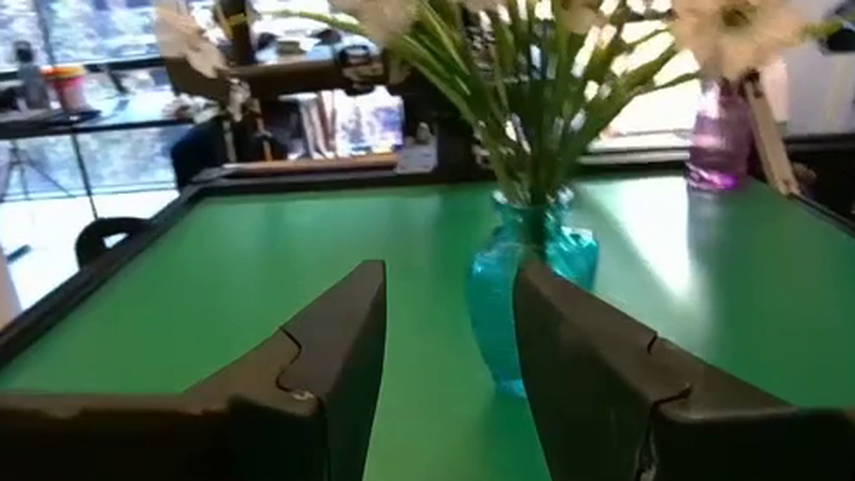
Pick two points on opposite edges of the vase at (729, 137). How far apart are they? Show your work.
Real size ≈ 6.4 cm
Opposite edges: (694, 132), (750, 141)
Size in the image = sqrt((750 - 694)^2 + (141 - 132)^2) = 57 px
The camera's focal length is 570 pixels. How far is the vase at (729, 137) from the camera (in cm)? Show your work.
Depth = focal length * real size / size in the image = 570 * 6.4 / 57 = 64.0 cm
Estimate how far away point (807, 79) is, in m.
3.02
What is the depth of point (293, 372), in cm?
6.1
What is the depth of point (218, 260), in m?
0.59
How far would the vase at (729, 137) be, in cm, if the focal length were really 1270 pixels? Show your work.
Depth = focal length * real size / size in the image = 1270 * 6.4 / 57 = 142.6 cm
